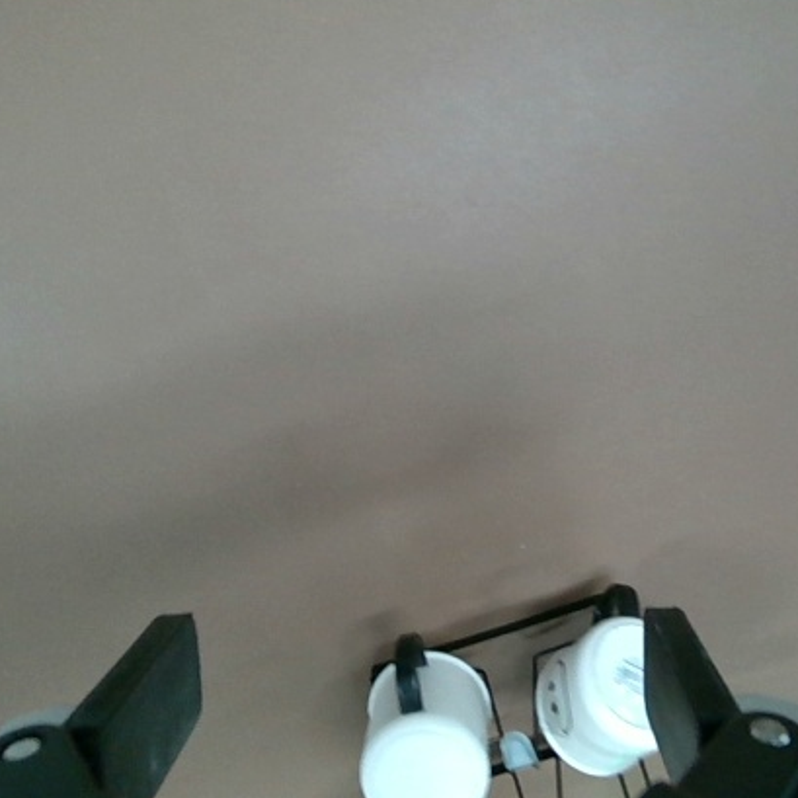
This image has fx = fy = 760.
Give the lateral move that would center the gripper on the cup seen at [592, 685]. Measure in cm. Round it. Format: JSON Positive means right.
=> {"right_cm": 10}
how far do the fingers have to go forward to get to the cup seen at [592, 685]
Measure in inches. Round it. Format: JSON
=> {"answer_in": 13}
